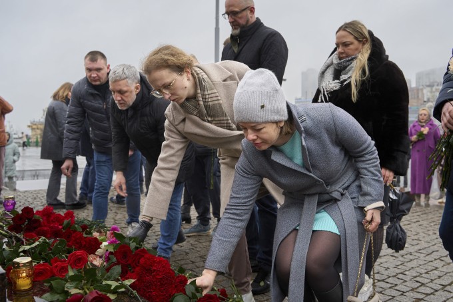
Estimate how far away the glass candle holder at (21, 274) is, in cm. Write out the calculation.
Opposite edges: (21, 256), (21, 291)
True size ≈ 15.3 cm
Size in pixels = 291 − 256 = 35 px
Focal length ≈ 490 px
Distance = focal length × true size / size in pixels = 490 × 15.3 / 35 = 214.2 cm
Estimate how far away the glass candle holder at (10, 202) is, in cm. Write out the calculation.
Opposite edges: (9, 195), (9, 212)
True size ≈ 13.2 cm
Size in pixels = 212 − 195 = 17 px
Distance = focal length × true size / size in pixels = 490 × 13.2 / 17 = 380.5 cm
